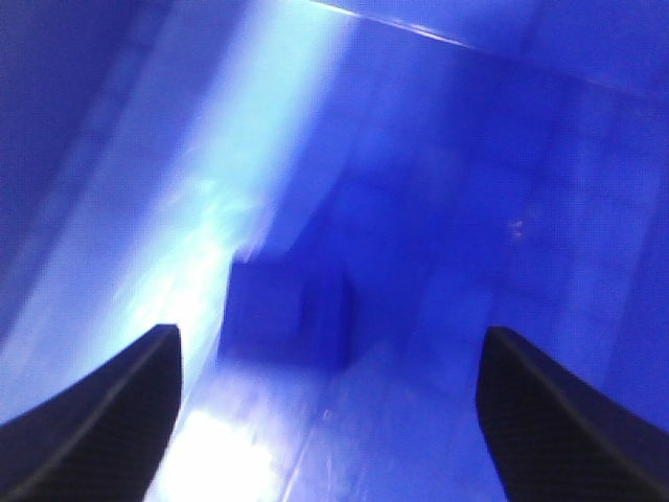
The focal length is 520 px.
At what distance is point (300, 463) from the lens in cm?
23.5

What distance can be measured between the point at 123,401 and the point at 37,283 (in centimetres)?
21.7

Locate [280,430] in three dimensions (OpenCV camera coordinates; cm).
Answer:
(-2.5, 9.0, 24.0)

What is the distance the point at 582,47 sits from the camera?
0.250 meters

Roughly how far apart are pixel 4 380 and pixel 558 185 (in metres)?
0.293

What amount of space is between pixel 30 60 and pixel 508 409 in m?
0.247

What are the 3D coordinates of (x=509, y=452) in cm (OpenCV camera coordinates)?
(3.4, 4.3, 10.3)

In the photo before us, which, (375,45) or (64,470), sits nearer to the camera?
(64,470)

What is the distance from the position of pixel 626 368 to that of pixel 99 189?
0.274m

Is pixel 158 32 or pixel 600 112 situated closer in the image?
pixel 600 112

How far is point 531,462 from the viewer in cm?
9.3

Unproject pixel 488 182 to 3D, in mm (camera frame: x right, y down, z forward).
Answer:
(77, -27, 260)

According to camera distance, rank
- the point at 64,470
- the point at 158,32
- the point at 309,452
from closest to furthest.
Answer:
the point at 64,470 → the point at 309,452 → the point at 158,32

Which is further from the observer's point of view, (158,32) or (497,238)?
(158,32)

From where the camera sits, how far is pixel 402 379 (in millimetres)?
246

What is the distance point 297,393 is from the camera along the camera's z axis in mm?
247

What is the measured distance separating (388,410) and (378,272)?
0.065m

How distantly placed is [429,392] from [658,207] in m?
0.144

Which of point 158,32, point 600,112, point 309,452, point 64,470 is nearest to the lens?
point 64,470

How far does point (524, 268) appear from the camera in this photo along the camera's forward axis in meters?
0.252

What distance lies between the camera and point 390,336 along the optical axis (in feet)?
0.818

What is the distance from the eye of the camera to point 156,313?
10.25 inches

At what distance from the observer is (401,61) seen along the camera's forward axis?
11.05 inches
